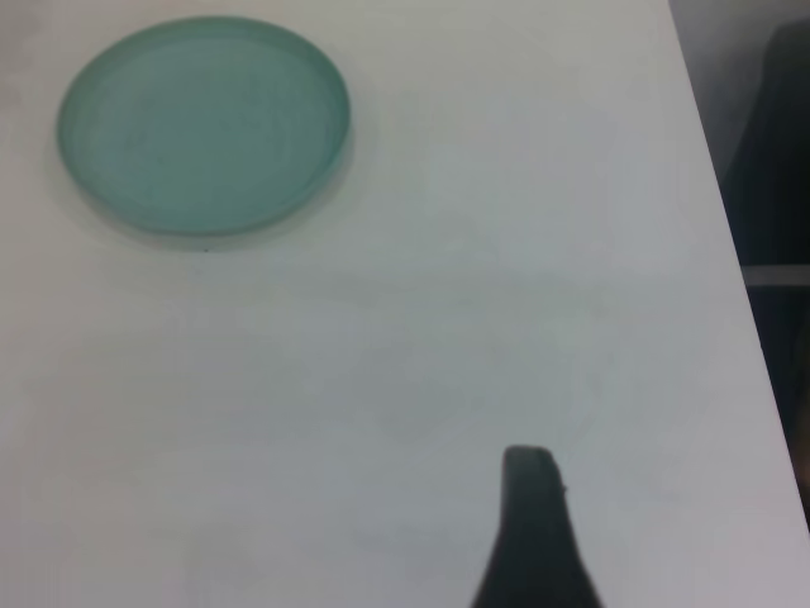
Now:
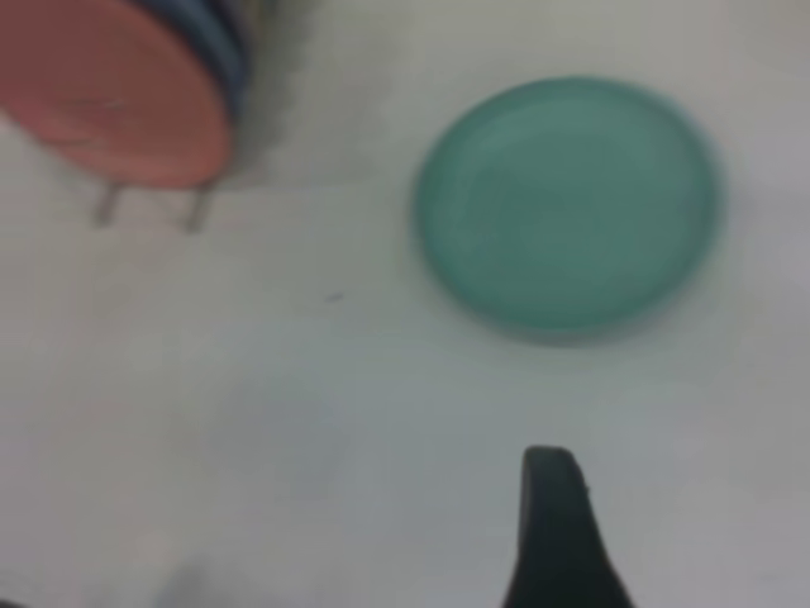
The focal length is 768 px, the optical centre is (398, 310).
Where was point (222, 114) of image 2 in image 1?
out of view
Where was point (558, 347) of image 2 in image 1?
[209, 250]
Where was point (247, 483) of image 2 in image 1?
out of view
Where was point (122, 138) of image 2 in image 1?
out of view
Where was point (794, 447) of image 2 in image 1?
[406, 311]
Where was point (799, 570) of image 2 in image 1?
[414, 402]
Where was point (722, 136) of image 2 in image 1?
[344, 79]
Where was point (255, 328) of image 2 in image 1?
out of view
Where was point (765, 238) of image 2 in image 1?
[380, 157]
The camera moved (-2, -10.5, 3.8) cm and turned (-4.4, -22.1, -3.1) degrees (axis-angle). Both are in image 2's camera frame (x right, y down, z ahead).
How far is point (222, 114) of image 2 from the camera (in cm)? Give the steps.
Match in image 1: out of view, so can't triangulate
Depth ≈ 53.4 cm
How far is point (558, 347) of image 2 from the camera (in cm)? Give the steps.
Match in image 1: (209, 250)
Lens distortion: small
Without the rotation = (209, 250) rotated by (4.4, 22.1, 3.1) degrees = (514, 189)
Shift in y = 189 − 347 = -158 px
Pixels from centre = 189 − 310 = -121 px
Depth = (focal length × move down − pixels from centre × move ahead) / shift = (768 × (-10.5) − (-121) × 3.8) / (-158) = (-8064 − (-459.8)) / (-158) = -7604.2 / (-158) = 48.1 cm
